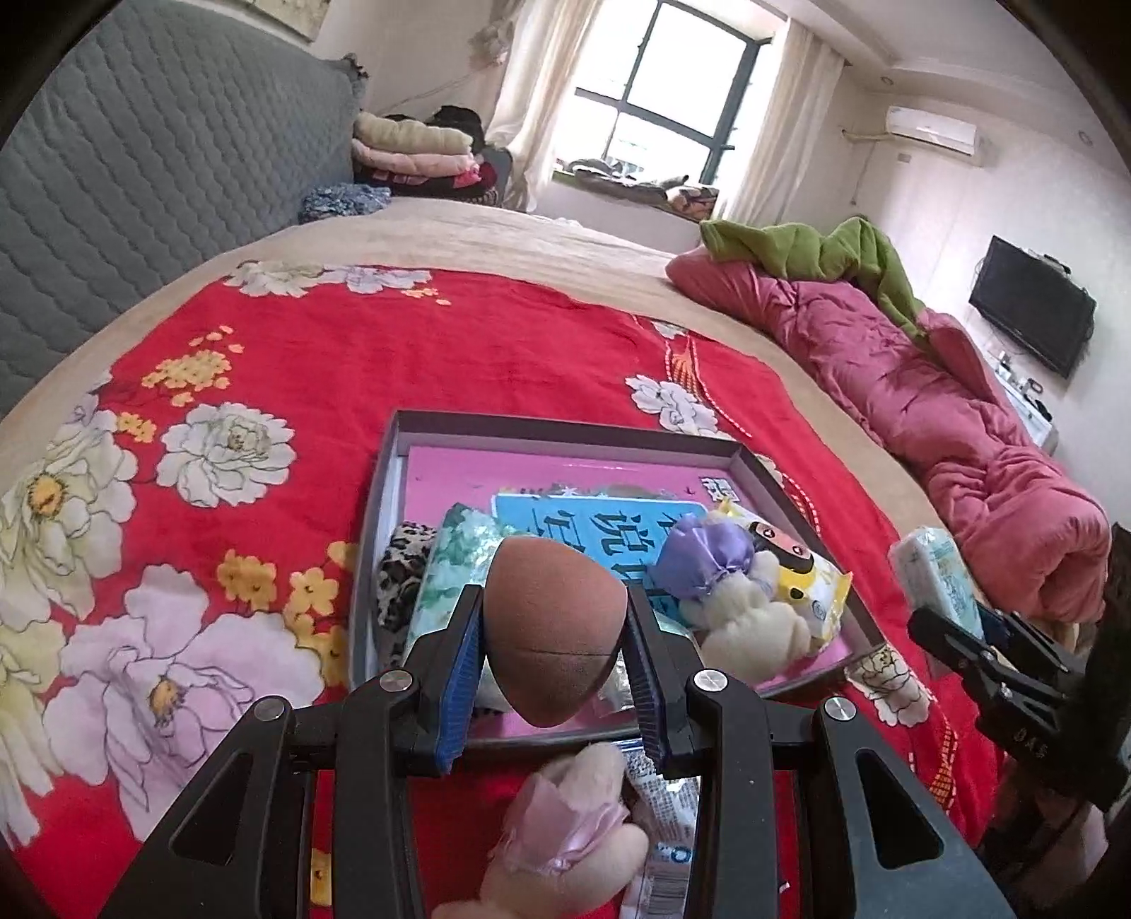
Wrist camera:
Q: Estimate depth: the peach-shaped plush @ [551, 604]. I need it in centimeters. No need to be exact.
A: Around 10 cm.
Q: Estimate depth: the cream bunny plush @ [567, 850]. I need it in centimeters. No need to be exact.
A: Around 10 cm.
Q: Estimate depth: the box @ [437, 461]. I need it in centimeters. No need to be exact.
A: Around 30 cm.
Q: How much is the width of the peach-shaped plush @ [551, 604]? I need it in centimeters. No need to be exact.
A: Around 3 cm.
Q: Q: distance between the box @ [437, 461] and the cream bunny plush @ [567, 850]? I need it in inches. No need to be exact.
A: Around 10 in.
